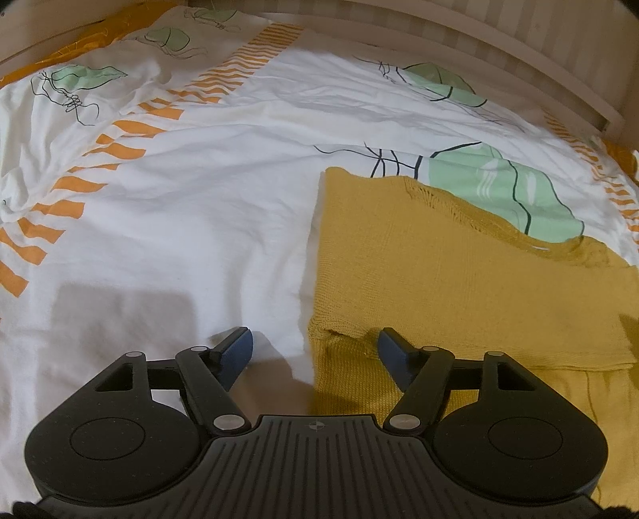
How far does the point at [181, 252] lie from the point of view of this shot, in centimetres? 16.6 centimetres
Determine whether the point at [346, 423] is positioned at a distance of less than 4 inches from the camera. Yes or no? yes
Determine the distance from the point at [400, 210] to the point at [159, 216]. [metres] 0.178 metres
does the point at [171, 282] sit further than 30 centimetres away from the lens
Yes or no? no
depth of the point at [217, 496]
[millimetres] 40 millimetres
